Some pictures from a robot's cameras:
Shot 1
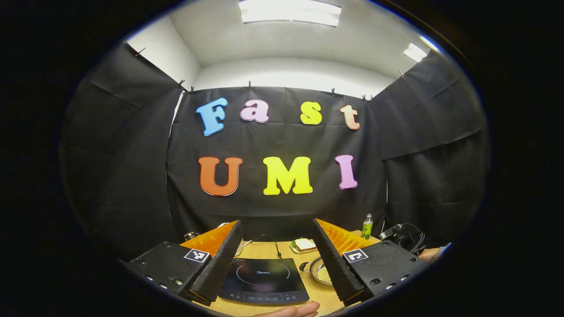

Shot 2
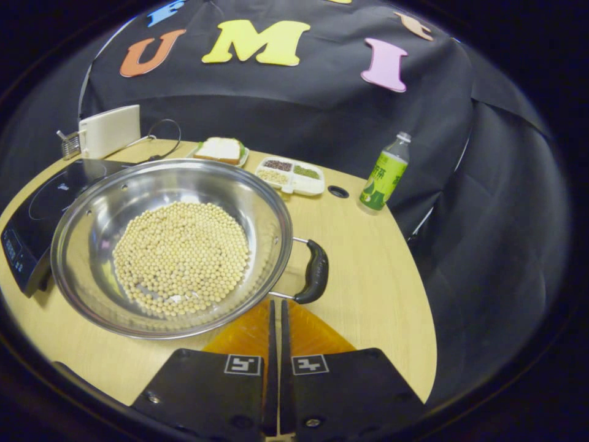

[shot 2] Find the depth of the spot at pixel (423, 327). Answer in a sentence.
Along the camera's viewing axis, the spot at pixel (423, 327) is 20.3 cm out.
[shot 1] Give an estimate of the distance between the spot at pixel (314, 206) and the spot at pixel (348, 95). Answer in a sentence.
The vector from the spot at pixel (314, 206) to the spot at pixel (348, 95) has a length of 120.5 cm.
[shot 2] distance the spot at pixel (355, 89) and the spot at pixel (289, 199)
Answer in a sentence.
Taking depth into account, the spot at pixel (355, 89) and the spot at pixel (289, 199) are 52.3 cm apart.
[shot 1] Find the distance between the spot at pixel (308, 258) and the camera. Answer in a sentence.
Relative to the camera, the spot at pixel (308, 258) sits at a depth of 50.9 cm.
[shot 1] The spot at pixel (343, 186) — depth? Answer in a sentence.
The range from the camera to the spot at pixel (343, 186) is 92.3 cm.
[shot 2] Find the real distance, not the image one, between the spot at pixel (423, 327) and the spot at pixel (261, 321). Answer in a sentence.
In the real scene, the spot at pixel (423, 327) and the spot at pixel (261, 321) are separated by 25.8 cm, point to point.
